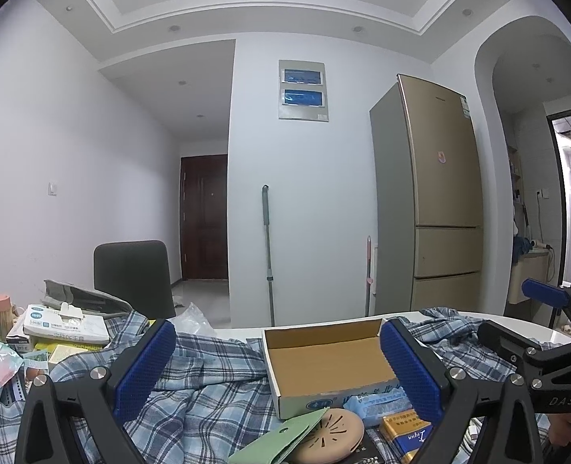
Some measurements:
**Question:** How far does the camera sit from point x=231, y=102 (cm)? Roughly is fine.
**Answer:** 144 cm

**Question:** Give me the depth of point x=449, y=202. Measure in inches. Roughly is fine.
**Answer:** 41 in

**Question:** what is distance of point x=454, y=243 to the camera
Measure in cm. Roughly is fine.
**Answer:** 106 cm

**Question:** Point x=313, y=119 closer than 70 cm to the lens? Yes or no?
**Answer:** no

